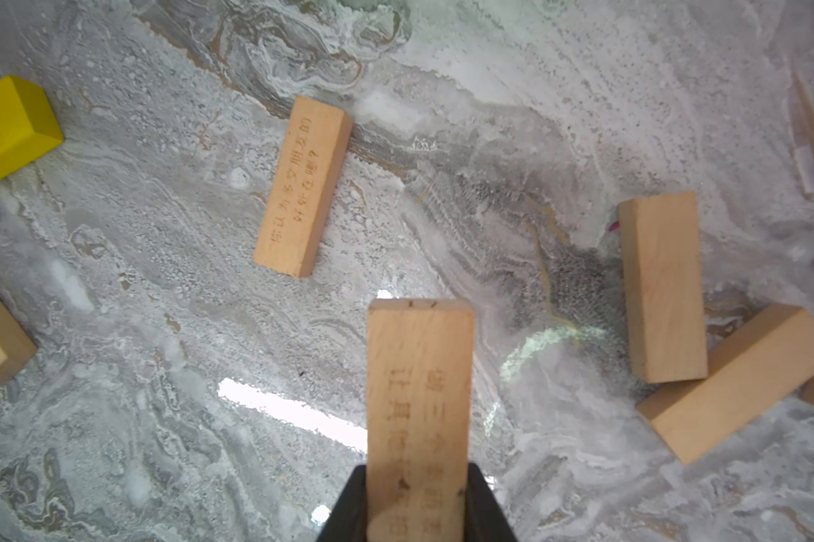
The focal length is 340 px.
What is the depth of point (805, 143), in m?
0.146
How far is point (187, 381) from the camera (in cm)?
18.3
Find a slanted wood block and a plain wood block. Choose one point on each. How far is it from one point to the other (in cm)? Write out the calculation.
Slanted wood block: pixel (320, 125), depth ≈ 15.2 cm
Plain wood block: pixel (659, 220), depth ≈ 14.2 cm
Gap across the image ≈ 15.2 cm
Depth gap = 15.2 - 14.2 = 1.0 cm
Total distance = √(gap across the image² + depth gap²) = √(15.2² + 1.0²) = 15.2 cm
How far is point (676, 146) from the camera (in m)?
0.152
